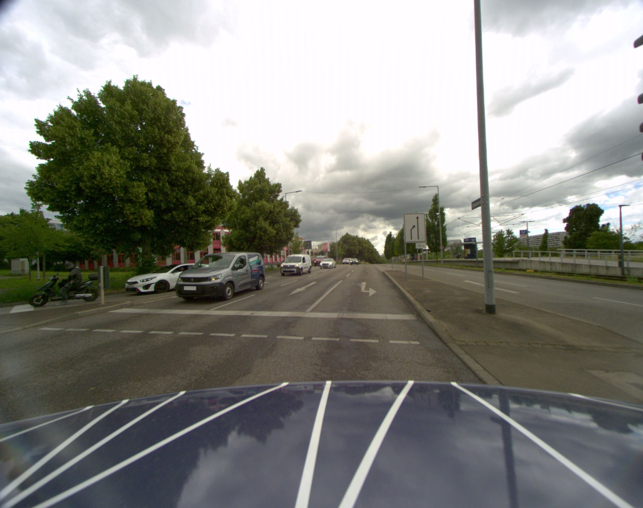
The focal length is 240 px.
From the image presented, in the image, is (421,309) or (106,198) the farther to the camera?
(106,198)

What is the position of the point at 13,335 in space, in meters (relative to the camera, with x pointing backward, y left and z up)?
(-5.69, 6.95, -1.84)

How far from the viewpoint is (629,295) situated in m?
8.73

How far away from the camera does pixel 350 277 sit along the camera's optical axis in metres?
18.3

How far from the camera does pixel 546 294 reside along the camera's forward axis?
9262 mm

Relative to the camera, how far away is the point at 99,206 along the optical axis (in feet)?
44.4

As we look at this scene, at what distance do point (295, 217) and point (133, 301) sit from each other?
2239cm

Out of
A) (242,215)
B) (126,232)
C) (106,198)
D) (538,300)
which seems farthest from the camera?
(242,215)

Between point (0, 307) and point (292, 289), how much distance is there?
11.6m

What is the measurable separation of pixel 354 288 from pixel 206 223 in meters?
10.5

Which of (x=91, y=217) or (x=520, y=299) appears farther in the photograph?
(x=91, y=217)

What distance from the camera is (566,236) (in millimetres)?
46472

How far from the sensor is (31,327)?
6.13m

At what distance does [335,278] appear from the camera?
58.3ft

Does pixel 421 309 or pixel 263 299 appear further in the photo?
pixel 263 299

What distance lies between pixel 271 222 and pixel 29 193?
18228 mm

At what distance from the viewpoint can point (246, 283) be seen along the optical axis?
10134 mm

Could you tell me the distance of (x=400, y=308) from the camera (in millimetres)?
7484

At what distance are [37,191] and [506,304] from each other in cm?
2161

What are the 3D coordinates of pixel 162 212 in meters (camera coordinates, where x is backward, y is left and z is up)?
(-15.41, 9.78, 2.55)

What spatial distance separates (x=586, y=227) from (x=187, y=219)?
210ft

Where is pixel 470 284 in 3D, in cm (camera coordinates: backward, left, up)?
(-1253, -787, -162)

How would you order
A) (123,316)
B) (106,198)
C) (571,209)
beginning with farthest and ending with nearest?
(571,209), (106,198), (123,316)
